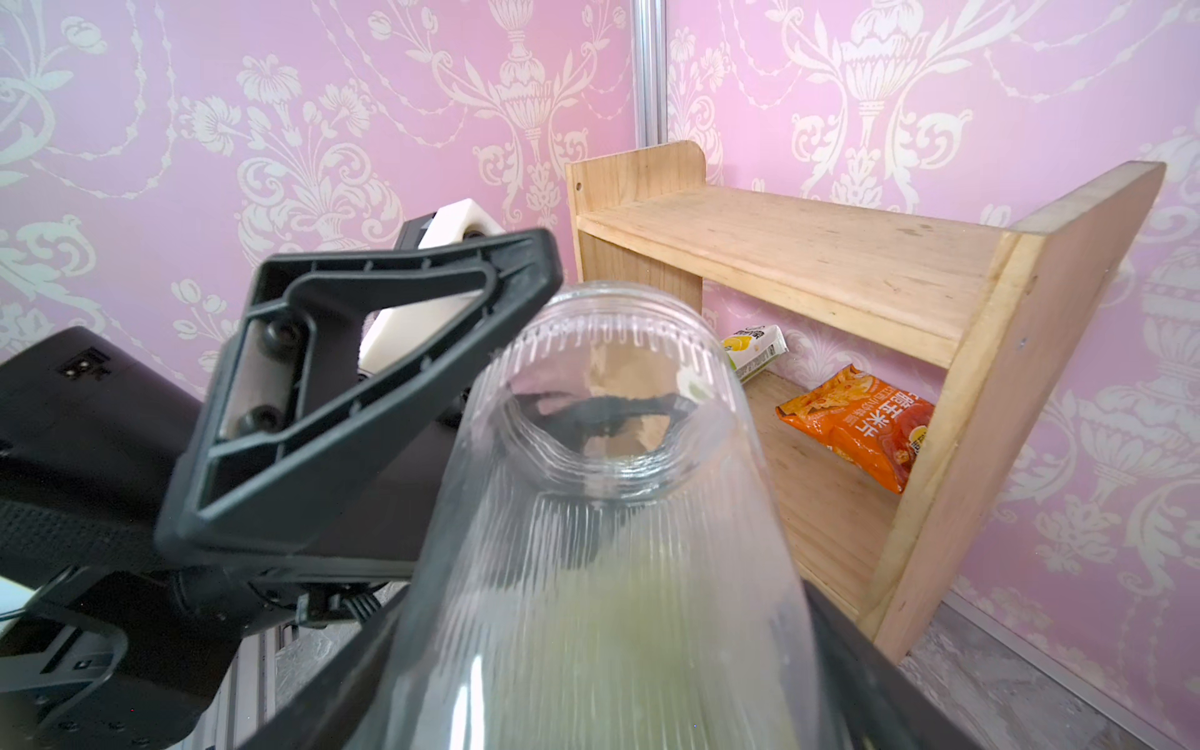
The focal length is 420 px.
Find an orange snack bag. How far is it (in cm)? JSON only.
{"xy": [869, 420], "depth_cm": 40.4}
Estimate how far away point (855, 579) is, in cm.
32.7
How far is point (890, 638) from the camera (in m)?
0.345
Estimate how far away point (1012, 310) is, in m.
0.175
